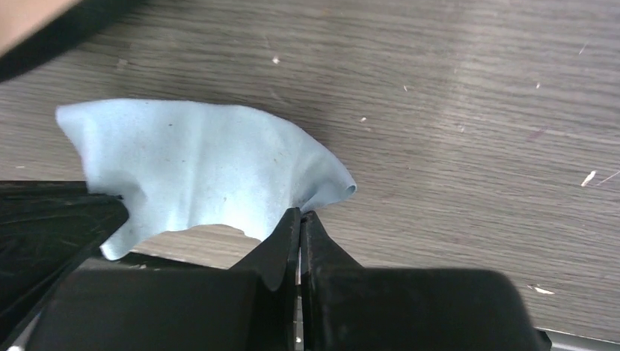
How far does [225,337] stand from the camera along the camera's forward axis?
3.1cm

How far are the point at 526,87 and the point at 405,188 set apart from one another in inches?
2.71

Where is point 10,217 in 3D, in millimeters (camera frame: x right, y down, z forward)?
(-91, 13, 96)

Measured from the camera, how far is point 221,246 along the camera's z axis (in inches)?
7.66

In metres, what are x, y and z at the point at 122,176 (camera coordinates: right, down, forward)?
(-0.078, 0.001, 0.132)

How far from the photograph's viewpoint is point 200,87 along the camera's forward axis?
0.521 feet

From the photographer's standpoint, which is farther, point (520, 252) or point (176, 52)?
point (520, 252)

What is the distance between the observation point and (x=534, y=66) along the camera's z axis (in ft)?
0.455

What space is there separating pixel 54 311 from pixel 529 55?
0.172m

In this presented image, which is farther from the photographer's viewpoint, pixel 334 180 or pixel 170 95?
pixel 170 95

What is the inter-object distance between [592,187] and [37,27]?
0.783ft

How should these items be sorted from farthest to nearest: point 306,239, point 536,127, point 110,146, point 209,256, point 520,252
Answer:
point 209,256 → point 520,252 → point 536,127 → point 110,146 → point 306,239

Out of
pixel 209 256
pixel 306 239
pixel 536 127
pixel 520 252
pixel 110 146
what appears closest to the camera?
pixel 306 239

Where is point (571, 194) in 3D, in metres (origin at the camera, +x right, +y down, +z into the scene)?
(0.128, 0.010, 0.158)

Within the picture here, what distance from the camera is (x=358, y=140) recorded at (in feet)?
0.525

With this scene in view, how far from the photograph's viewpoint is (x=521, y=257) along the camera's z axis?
174 millimetres

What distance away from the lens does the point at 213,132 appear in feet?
0.464

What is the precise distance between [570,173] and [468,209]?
0.048 metres

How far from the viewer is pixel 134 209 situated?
5.57 inches

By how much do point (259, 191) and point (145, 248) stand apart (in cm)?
10.1

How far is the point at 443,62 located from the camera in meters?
0.142

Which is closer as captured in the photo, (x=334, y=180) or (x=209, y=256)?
(x=334, y=180)

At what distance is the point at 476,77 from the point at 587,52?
0.043 m
